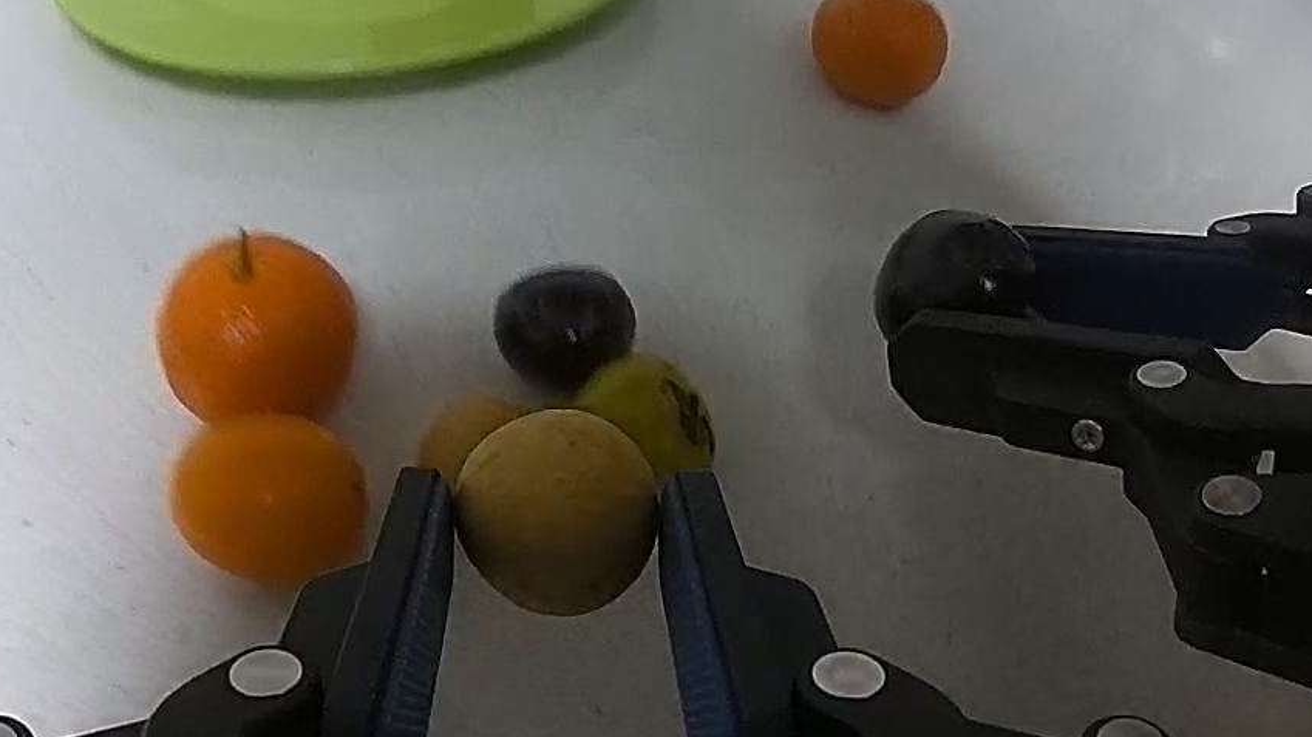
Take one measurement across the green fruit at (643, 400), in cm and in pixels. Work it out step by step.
Actual size ≈ 2.6 cm
Endpoints: (604, 367), (712, 459)
Size in the image = sqrt((712 - 604)^2 + (459 - 367)^2) = 142 px
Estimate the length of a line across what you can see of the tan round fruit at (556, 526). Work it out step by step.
Actual size ≈ 2.7 cm
Endpoints: (556, 410), (556, 614)
Size in the image = 614 - 410 = 204 px
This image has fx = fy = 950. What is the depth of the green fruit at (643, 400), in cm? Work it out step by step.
Distance from the camera = focal length * actual size / size in the image = 950 * 2.6 / 142 = 17.4 cm
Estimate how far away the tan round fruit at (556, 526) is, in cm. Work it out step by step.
Distance from the camera = focal length * actual size / size in the image = 950 * 2.7 / 204 = 12.6 cm
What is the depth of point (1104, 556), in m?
0.174
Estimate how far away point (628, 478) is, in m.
0.120
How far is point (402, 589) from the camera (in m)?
0.097
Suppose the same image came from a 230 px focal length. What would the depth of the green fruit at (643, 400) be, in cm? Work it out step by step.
Distance from the camera = focal length * actual size / size in the image = 230 * 2.6 / 142 = 4.2 cm
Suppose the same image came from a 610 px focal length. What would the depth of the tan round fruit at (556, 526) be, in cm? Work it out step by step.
Distance from the camera = focal length * actual size / size in the image = 610 * 2.7 / 204 = 8.1 cm
